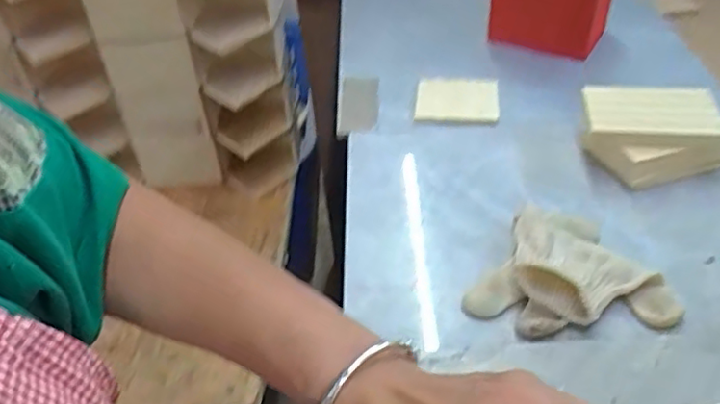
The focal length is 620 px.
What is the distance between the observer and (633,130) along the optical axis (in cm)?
52.8

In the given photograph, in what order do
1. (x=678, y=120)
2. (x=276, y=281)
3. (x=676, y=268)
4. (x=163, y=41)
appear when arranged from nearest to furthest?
(x=276, y=281) → (x=676, y=268) → (x=678, y=120) → (x=163, y=41)

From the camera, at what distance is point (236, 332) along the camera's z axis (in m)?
0.30

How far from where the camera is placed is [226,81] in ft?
2.81

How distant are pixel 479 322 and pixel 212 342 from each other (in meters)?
0.20

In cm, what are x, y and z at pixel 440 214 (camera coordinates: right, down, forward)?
(6.9, 1.1, 53.3)

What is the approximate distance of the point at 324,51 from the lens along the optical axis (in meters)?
1.03

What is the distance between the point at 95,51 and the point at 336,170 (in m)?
0.52

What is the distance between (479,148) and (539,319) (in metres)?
0.21

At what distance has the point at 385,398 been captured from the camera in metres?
0.26

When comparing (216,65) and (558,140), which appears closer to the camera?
(558,140)

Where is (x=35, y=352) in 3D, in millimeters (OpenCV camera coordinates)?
(-125, 58, 239)

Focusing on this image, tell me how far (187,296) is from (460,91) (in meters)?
0.42

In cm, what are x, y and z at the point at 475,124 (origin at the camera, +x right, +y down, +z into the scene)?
(11.5, -7.7, 61.6)

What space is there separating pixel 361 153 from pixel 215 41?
32.5 cm

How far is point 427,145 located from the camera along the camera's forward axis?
602mm

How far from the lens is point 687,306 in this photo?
1.401 ft

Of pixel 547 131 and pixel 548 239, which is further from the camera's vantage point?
pixel 547 131

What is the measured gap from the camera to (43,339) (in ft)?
0.80

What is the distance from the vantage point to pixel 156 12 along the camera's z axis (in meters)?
0.81

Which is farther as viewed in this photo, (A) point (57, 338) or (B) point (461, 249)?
(B) point (461, 249)

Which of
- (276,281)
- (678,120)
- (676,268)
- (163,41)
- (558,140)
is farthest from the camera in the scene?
(163,41)

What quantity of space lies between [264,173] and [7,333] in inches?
28.31
